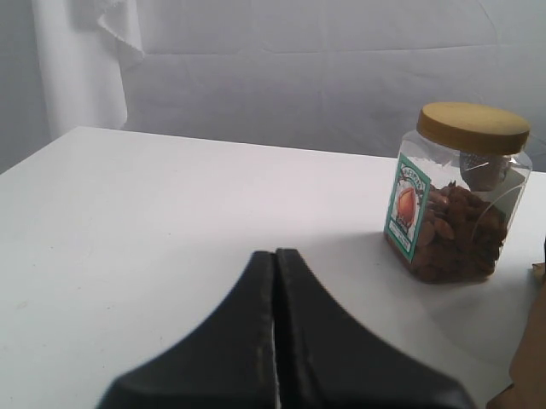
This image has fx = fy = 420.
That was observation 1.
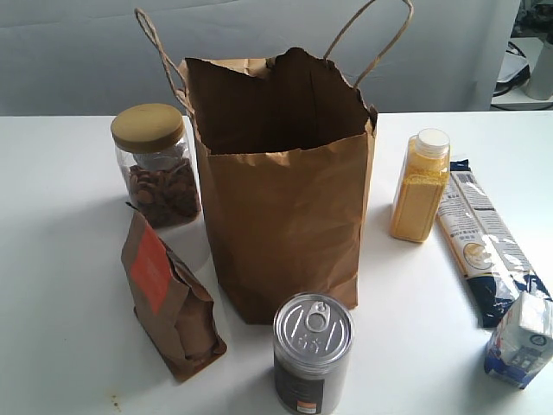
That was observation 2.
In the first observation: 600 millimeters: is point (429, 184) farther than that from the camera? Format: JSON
{"value": false}
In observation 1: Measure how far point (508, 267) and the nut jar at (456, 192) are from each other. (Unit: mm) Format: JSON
{"value_mm": 137}
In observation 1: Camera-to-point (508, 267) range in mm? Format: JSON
{"value_mm": 426}
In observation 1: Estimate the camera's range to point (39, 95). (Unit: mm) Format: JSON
{"value_mm": 847}
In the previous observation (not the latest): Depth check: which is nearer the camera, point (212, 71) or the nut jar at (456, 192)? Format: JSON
{"value": "nut jar at (456, 192)"}
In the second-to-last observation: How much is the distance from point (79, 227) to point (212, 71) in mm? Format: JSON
{"value_mm": 475}
